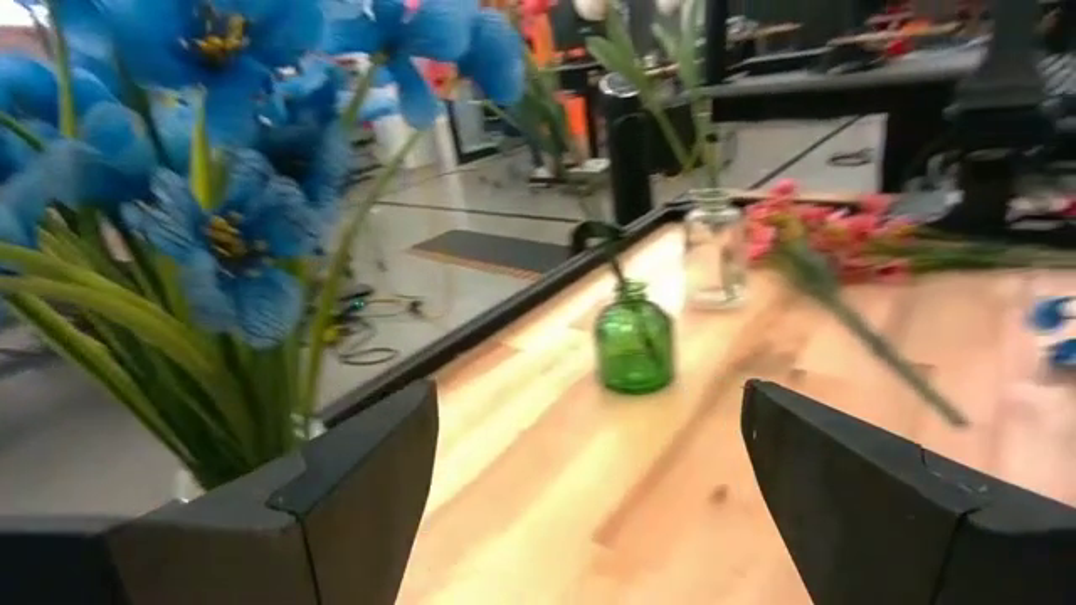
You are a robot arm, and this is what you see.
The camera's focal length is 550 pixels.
Q1. Verify: width of the green vase > 0.1 m?
A1. No

Q2. If you measured the green vase with a tape, what would you get along its longest side? Answer in a sentence.
A2. At full length, the green vase measures close to 0.086 m.

Q3. In this picture, how far from the camera is the green vase? Answer in a sentence.
A3. The green vase is at a depth of 0.416 m.

